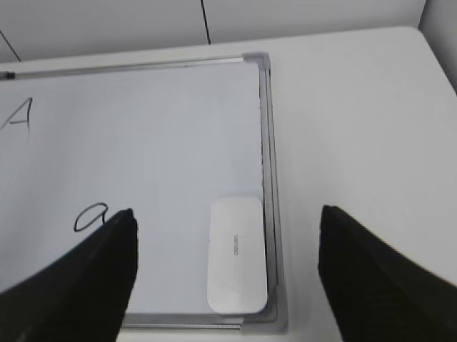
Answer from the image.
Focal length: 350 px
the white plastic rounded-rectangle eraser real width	6.2cm.
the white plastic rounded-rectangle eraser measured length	13.0cm.
